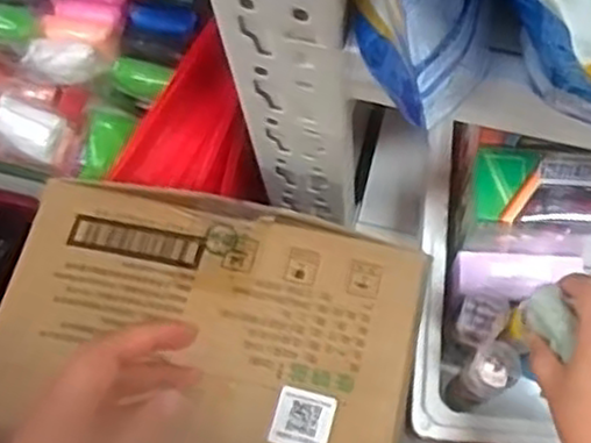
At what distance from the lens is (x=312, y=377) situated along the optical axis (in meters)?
0.56

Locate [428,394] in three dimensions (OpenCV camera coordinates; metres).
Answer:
(0.106, 0.137, 0.648)

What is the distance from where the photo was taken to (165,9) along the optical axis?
0.71 metres

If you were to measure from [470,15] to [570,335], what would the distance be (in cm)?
22.8

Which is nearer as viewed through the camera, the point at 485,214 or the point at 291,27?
the point at 291,27

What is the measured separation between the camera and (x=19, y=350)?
582 millimetres

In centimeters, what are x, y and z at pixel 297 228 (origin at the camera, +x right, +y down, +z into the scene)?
(0.1, 0.5, 60.2)

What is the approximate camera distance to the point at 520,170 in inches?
22.85

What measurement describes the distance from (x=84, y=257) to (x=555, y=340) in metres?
0.34

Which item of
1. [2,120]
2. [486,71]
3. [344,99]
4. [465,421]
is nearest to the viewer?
[486,71]

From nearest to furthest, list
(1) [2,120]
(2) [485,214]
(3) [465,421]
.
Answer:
(2) [485,214] < (3) [465,421] < (1) [2,120]

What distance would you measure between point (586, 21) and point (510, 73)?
0.12 m

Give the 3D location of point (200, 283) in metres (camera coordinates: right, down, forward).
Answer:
(-0.067, 0.043, 0.588)

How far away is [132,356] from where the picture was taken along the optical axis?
0.41m

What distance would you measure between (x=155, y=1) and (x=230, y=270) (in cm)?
27.0

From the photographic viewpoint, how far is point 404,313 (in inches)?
22.48

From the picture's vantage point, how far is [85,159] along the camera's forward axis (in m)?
0.73

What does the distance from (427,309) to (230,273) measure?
0.18 metres

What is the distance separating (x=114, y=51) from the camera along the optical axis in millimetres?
706

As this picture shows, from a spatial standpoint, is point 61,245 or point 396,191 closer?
point 61,245

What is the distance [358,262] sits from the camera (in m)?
0.59

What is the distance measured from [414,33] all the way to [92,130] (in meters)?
0.45
